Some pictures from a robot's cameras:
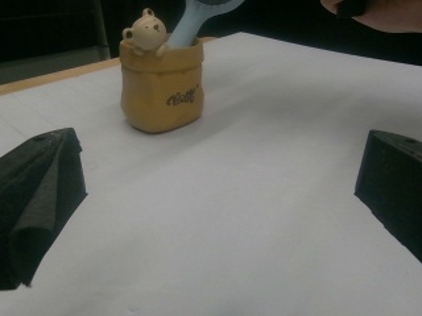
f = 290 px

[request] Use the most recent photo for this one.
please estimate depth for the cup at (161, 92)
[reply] 14.2 inches
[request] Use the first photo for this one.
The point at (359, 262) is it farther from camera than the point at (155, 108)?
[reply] no
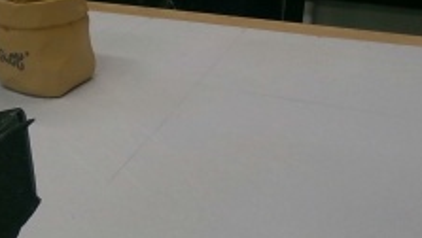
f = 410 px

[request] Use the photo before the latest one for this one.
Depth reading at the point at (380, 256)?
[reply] 9.4 inches
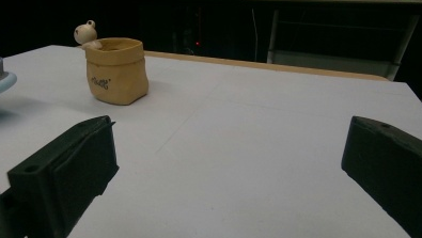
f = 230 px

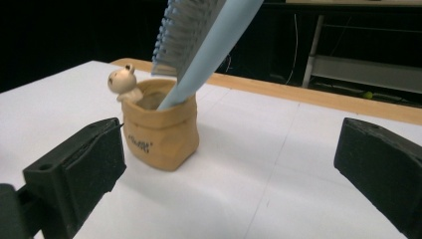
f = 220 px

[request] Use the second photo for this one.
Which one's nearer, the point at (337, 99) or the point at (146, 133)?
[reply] the point at (146, 133)
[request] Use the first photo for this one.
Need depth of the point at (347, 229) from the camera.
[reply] 10.2 inches
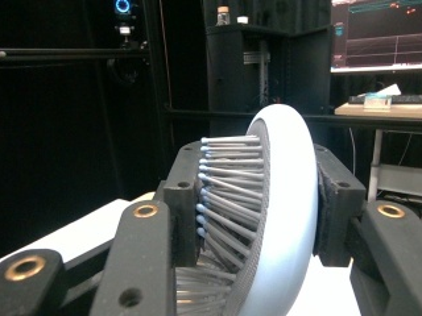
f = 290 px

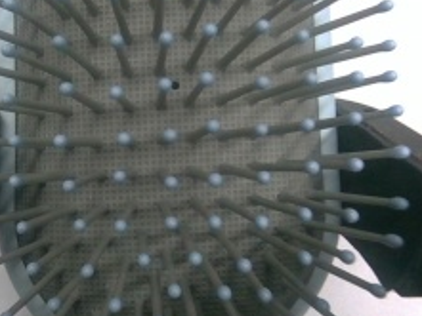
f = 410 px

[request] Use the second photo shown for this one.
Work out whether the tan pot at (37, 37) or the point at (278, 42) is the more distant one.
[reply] the point at (278, 42)
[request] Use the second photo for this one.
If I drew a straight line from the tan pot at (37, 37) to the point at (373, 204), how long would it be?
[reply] 9.9 inches
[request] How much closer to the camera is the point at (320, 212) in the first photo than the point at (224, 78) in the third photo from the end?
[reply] 8.1 inches
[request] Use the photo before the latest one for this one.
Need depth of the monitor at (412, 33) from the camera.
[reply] 49.0 inches
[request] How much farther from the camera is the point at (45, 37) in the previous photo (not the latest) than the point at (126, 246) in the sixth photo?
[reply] 39.1 inches
